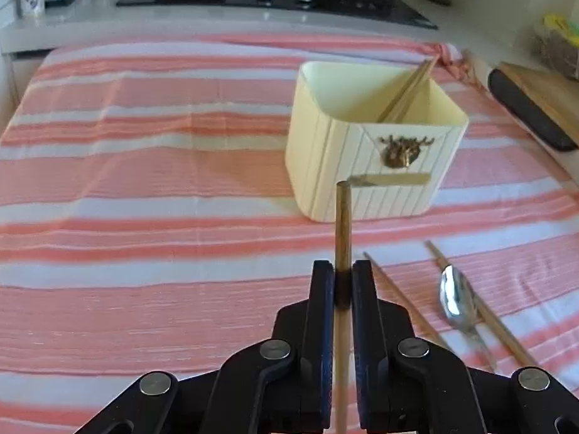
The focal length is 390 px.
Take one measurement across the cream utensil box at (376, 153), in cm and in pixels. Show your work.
True size ≈ 18.2 cm
Edges: (376, 63), (377, 219)
Size in the image = sqrt((377 - 376)^2 + (219 - 63)^2) = 156 px
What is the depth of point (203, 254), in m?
0.338
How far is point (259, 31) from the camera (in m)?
0.689
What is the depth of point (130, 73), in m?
0.551
